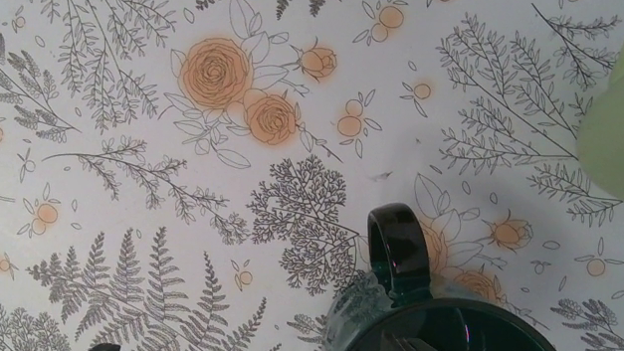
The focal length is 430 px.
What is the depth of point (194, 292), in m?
0.250
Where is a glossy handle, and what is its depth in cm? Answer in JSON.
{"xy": [398, 254], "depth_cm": 16.6}
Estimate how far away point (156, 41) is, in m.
0.241
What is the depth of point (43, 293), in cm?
25.9
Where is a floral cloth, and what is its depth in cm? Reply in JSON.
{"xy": [125, 139], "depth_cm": 24.7}
